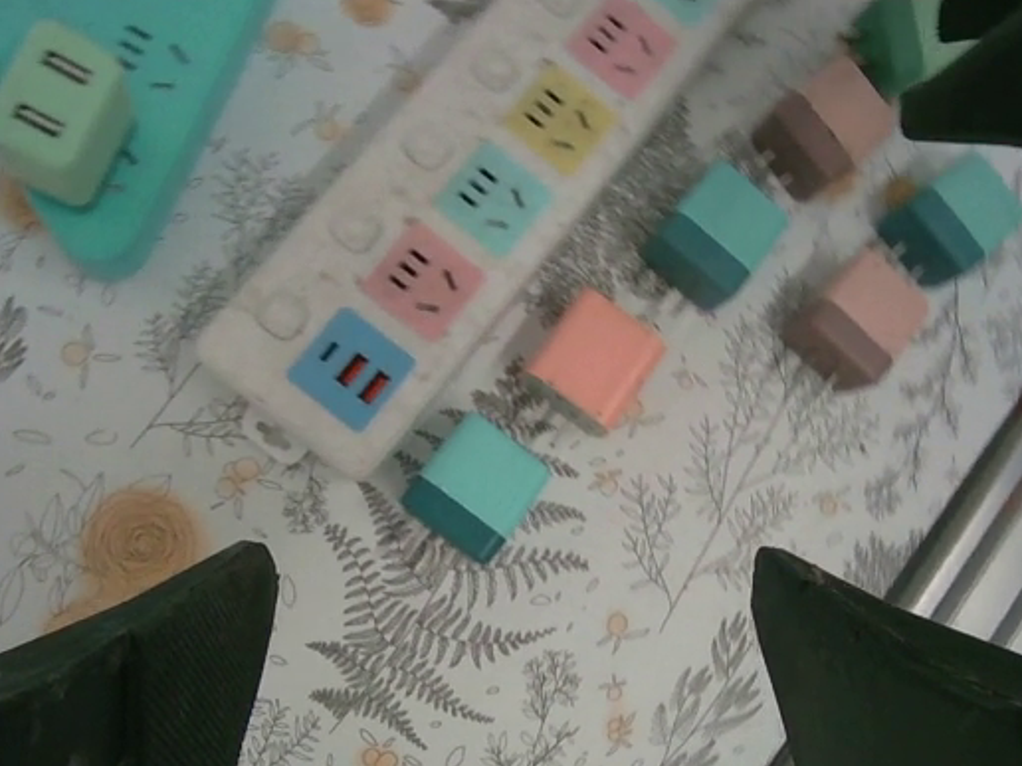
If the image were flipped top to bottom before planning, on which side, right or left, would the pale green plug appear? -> Left.
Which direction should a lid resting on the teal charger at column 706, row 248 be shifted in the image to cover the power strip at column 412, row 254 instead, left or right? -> Left.
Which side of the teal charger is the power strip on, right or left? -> Left.
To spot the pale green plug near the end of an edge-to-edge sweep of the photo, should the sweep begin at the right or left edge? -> Right.
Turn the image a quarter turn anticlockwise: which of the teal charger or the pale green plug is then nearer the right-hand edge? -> The teal charger.
